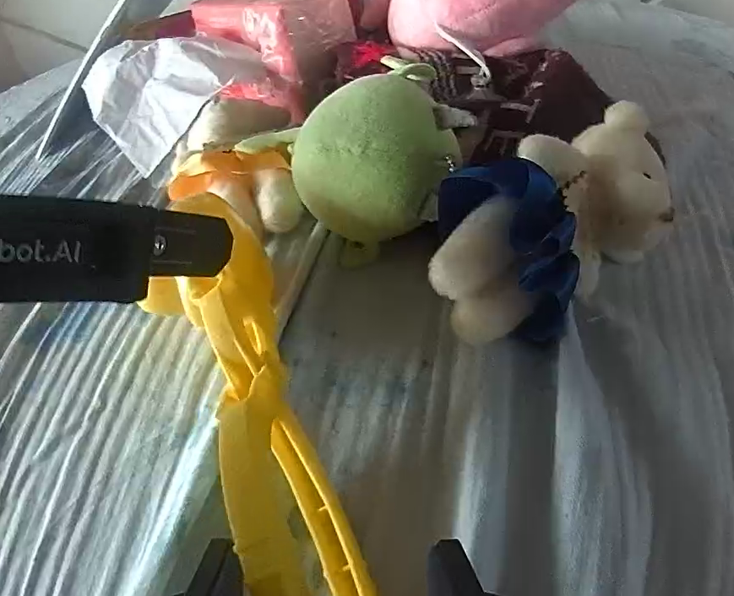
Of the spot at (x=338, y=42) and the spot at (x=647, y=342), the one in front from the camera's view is the spot at (x=647, y=342).
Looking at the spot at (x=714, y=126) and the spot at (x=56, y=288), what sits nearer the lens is the spot at (x=56, y=288).
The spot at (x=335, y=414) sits 7 inches from the camera.
